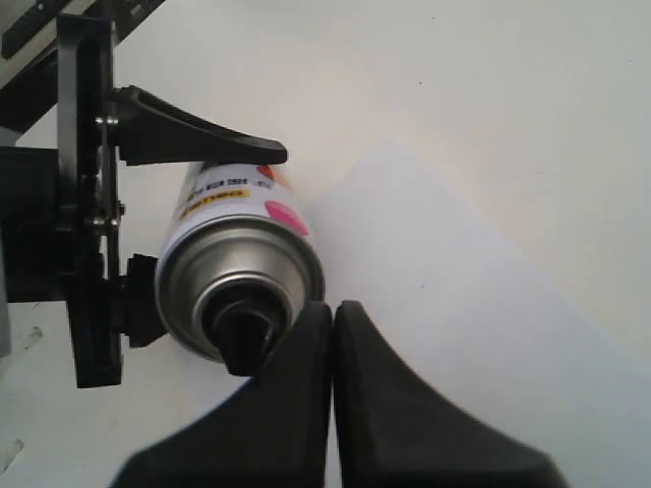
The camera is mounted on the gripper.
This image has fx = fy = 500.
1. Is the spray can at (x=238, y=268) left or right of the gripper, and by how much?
Left 34 mm
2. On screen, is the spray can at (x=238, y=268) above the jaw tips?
Yes
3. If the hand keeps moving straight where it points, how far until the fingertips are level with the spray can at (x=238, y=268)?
71 mm
